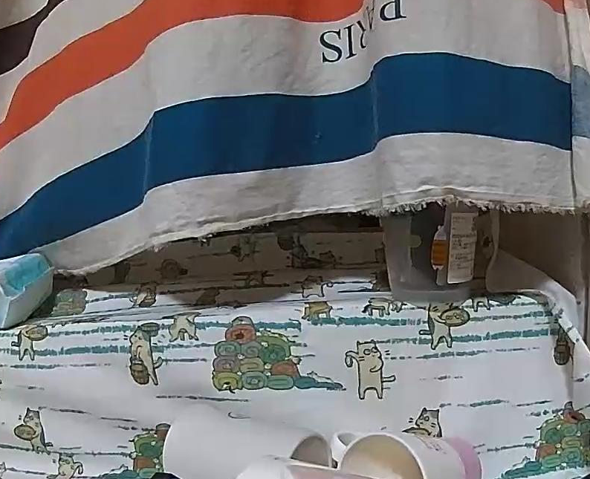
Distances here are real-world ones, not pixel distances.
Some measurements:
Compute the norm of the vector from pixel x=437, y=473 to pixel x=43, y=116. Round it. -> 51 cm
I'd like to know the distance between pixel x=459, y=194 and pixel x=123, y=141. Round it. -> 31 cm
what depth is pixel x=43, y=116 at
Round it. -> 44 cm
What's the z-distance of pixel x=123, y=141 from the camera? Round it. -> 42 cm
What's the z-distance of pixel x=459, y=194 from the camera? Round it. -> 31 cm
How far are pixel x=242, y=433 and pixel x=137, y=235 from each other? Round it. -> 22 cm
